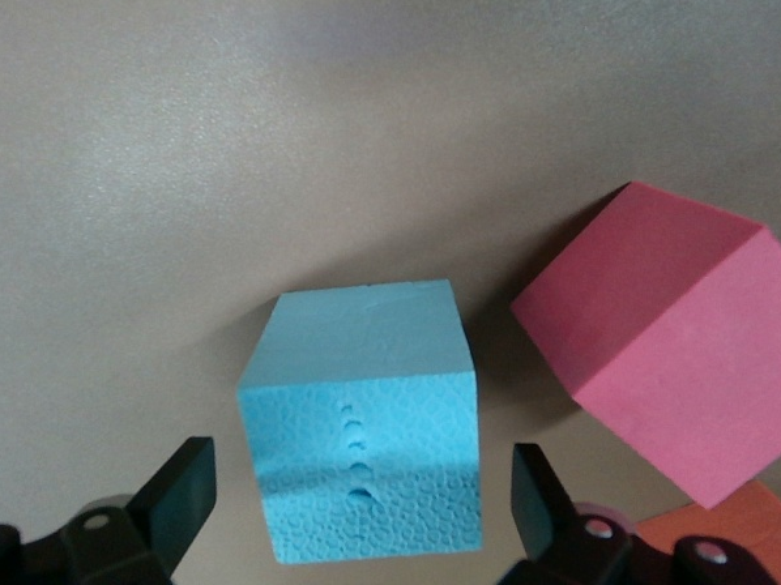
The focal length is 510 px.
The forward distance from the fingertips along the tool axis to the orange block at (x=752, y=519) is 39 mm.
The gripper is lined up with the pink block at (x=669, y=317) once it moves 77 mm right and 56 mm up.
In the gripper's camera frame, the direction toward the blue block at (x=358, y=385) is up.
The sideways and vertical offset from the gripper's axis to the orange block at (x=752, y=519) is 157 mm right and 41 mm down.
